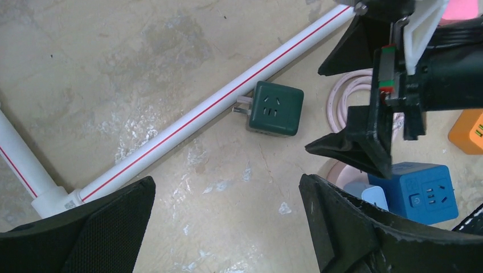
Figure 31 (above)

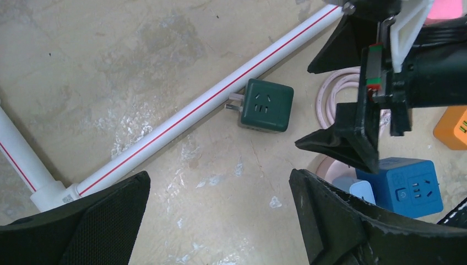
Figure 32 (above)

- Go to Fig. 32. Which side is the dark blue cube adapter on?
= right
